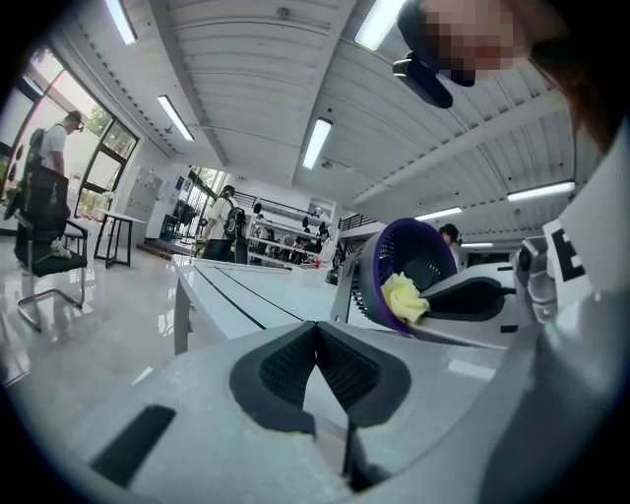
<question>Say the depth of the spot at pixel 214,281. Reply in plain English.</question>
<answer>The distance from the camera to the spot at pixel 214,281 comes out to 0.30 meters.</answer>
<question>Say the depth of the spot at pixel 409,190. Reply in plain English.</question>
<answer>The distance from the camera to the spot at pixel 409,190 comes out to 2.86 meters.</answer>
<question>Say the depth of the spot at pixel 383,140. Reply in plain English.</question>
<answer>The distance from the camera to the spot at pixel 383,140 comes out to 1.85 meters.</answer>
<question>Say the depth of the spot at pixel 387,292. Reply in plain English.</question>
<answer>The distance from the camera to the spot at pixel 387,292 comes out to 0.15 meters.</answer>
<question>Say the depth of the spot at pixel 339,115. Reply in plain English.</question>
<answer>The distance from the camera to the spot at pixel 339,115 comes out to 1.63 meters.</answer>
<question>Say the depth of the spot at pixel 411,173. Reply in plain English.</question>
<answer>The distance from the camera to the spot at pixel 411,173 comes out to 2.17 meters.</answer>
<question>So how far is the spot at pixel 339,115 from the spot at pixel 214,281? Reply in plain English.</question>
<answer>A string stretched from the spot at pixel 339,115 to the spot at pixel 214,281 would measure 2.40 meters.</answer>
<question>The spot at pixel 418,253 is less than 0.28 meters from camera, true?</question>
<answer>Yes</answer>
